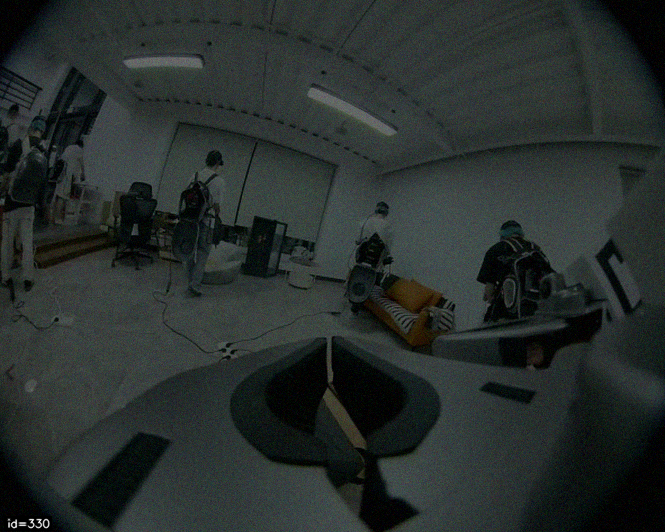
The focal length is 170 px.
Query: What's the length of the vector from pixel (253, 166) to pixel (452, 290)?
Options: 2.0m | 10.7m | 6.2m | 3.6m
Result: 3.6m
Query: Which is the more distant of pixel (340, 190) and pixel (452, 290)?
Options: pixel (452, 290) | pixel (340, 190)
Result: pixel (340, 190)
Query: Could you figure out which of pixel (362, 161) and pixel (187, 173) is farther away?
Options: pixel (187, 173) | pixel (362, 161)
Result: pixel (362, 161)
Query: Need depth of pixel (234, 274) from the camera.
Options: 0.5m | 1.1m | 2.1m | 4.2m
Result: 2.1m
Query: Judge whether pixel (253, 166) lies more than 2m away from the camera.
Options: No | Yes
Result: Yes
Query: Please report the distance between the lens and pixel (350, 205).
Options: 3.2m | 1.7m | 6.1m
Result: 3.2m
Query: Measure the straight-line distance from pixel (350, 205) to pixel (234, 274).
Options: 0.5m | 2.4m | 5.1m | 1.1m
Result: 2.4m
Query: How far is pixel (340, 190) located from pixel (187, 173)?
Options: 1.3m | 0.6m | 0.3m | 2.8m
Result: 2.8m
